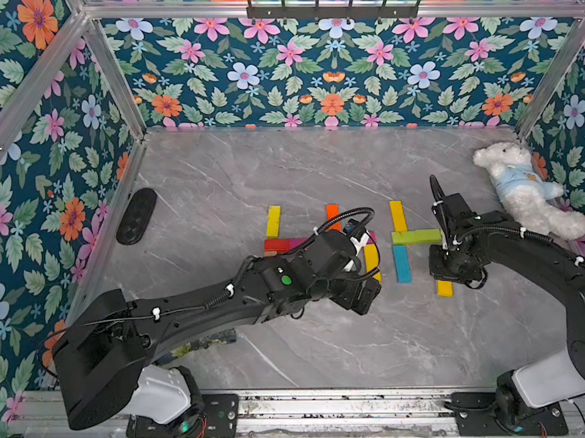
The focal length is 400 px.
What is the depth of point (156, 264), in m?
0.96
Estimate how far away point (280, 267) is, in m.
0.59
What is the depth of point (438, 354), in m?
0.82
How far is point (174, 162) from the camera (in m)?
1.16
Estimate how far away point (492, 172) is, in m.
0.99
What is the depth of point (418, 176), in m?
1.12
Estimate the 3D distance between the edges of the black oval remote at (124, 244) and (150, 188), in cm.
17.0
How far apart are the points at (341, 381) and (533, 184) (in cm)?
65.2
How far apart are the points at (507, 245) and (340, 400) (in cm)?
44.8
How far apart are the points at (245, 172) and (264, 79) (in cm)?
26.6
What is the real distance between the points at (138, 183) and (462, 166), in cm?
90.5
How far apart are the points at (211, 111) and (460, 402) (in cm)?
96.1
